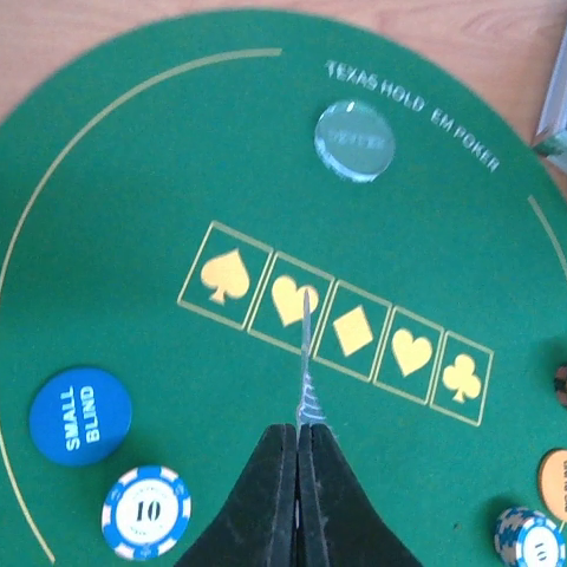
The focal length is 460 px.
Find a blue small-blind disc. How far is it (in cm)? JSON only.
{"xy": [80, 414], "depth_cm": 23.7}
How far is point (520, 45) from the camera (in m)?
0.434
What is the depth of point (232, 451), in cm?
26.2
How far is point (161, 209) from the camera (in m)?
0.280
